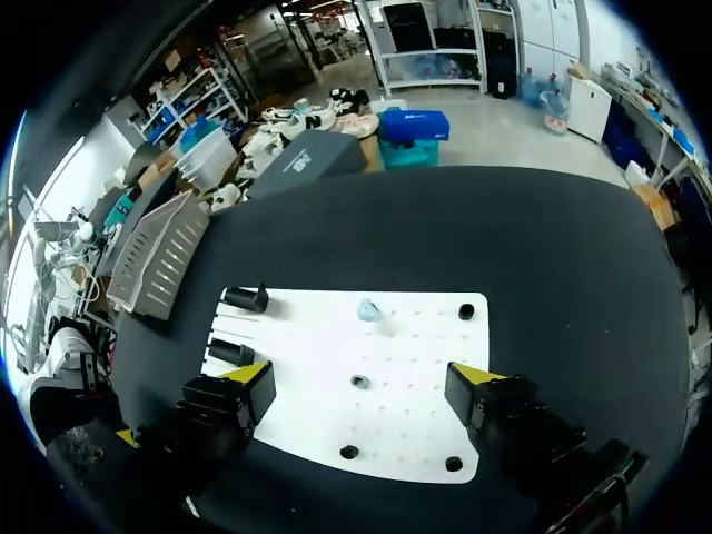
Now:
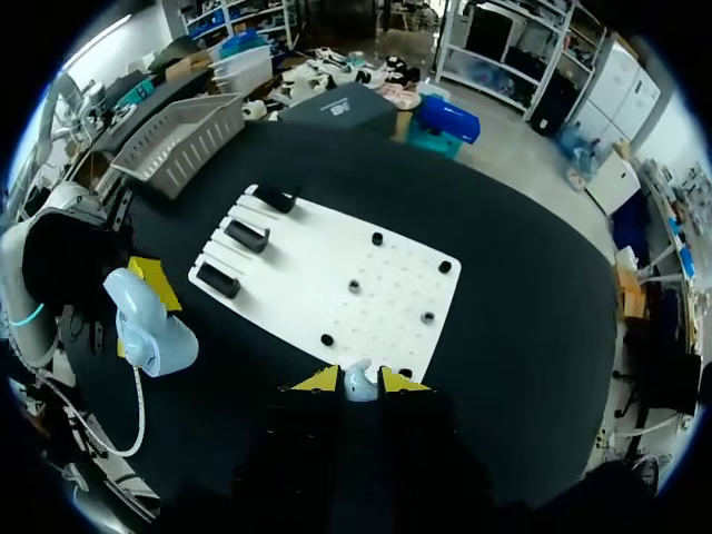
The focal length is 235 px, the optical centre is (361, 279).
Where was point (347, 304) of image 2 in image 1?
[360, 403]
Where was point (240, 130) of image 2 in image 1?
[207, 227]
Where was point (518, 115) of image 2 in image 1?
[475, 90]
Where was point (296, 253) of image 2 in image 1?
[286, 357]
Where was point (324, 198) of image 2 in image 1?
[301, 278]
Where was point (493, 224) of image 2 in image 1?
[506, 222]
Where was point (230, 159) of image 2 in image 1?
[203, 263]
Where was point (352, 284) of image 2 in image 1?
[356, 380]
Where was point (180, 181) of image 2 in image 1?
[166, 300]
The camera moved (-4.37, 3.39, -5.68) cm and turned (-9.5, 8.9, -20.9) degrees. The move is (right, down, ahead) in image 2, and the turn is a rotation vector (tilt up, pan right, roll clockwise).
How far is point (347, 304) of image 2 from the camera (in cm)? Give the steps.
In image 1: (360, 403)
Lens distortion: too large to triangulate
Estimated depth ≈ 23.4 cm
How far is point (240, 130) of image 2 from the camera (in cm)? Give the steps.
In image 1: (207, 227)
Lens distortion: too large to triangulate
Estimated depth ≈ 36.1 cm
